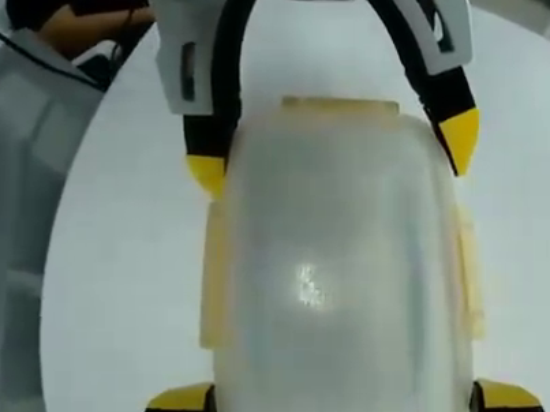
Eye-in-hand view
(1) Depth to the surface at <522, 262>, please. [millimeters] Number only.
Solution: 162
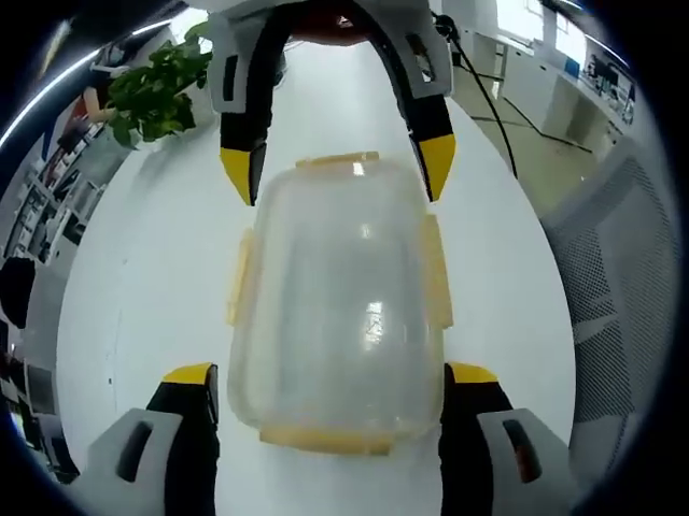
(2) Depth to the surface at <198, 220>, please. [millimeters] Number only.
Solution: 259
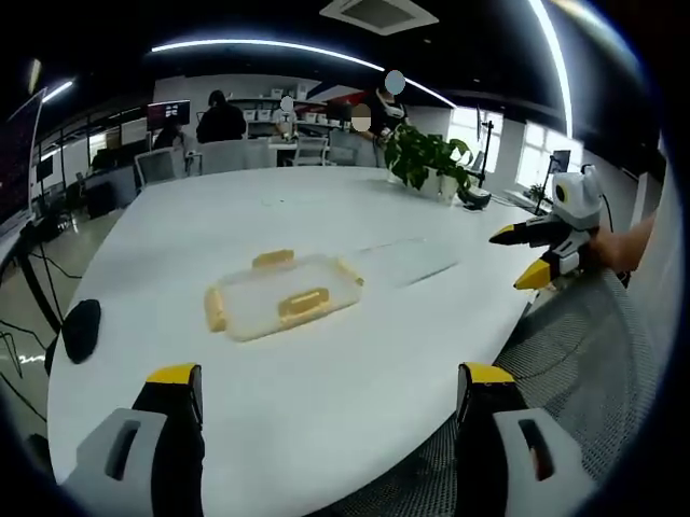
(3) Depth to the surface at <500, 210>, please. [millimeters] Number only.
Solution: 984
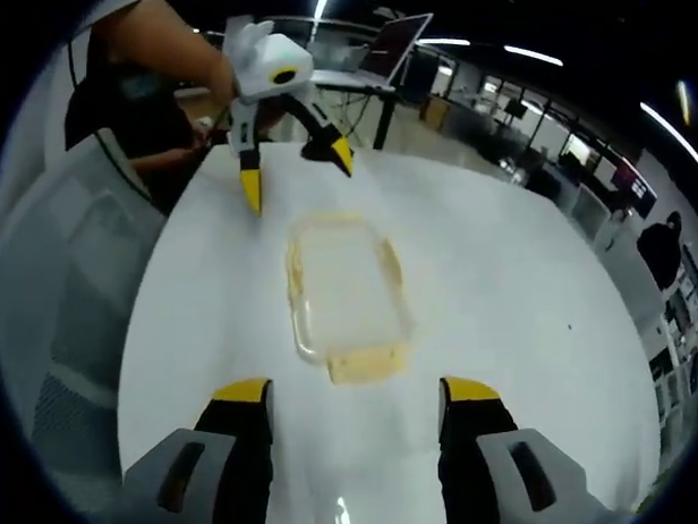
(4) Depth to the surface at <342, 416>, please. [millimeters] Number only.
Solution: 156
